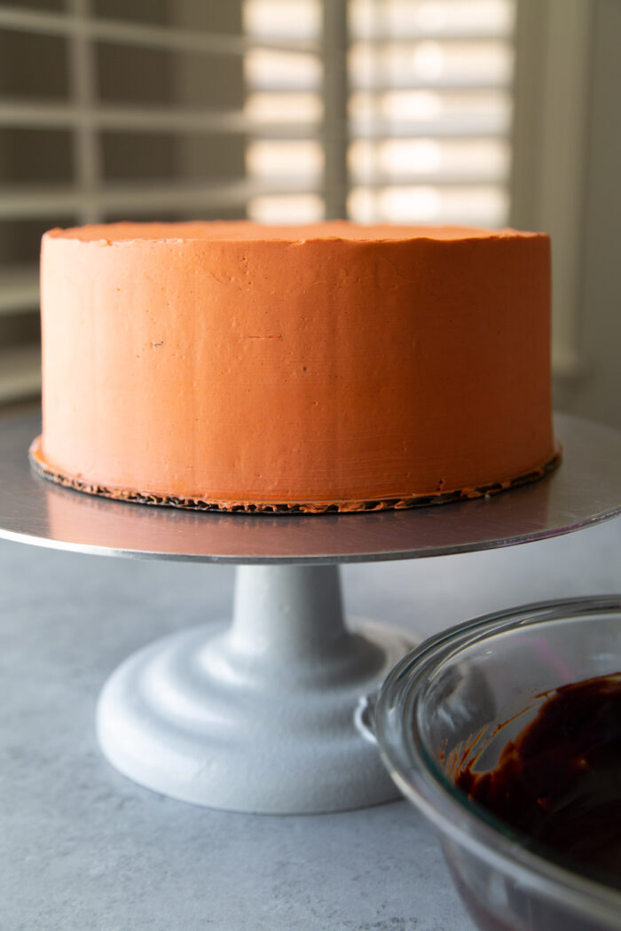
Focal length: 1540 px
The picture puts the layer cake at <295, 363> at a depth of 66.2 centimetres.
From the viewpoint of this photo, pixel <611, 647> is 64.2 centimetres away.
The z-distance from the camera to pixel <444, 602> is 94.6 centimetres.
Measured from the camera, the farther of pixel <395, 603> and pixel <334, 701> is pixel <395, 603>.
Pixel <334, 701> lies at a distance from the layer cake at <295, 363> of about 19.0 centimetres.
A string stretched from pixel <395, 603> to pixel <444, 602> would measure 3.0 centimetres.
